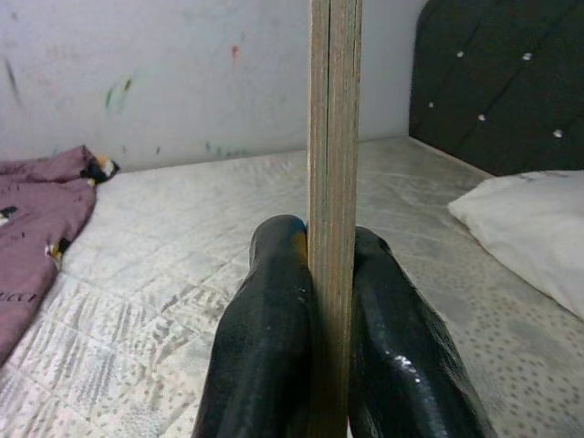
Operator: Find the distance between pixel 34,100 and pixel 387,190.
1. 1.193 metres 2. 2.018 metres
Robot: 1. 1.193 metres
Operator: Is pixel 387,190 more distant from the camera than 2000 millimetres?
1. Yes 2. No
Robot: 2. No
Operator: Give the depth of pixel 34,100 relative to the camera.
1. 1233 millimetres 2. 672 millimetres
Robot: 1. 1233 millimetres
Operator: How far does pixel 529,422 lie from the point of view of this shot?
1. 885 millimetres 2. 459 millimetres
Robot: 2. 459 millimetres
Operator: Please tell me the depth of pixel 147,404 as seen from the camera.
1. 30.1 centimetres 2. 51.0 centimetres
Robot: 2. 51.0 centimetres
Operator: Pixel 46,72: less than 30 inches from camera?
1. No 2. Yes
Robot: 1. No
